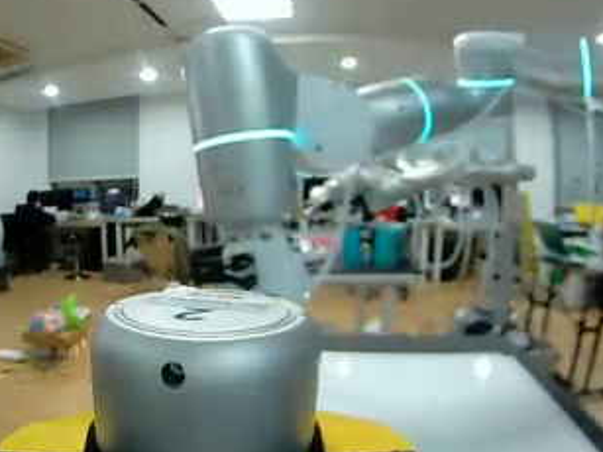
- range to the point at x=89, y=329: 2.55 m.
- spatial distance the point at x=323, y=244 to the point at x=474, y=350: 1.22 m.
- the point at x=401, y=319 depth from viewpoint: 3.36 m.
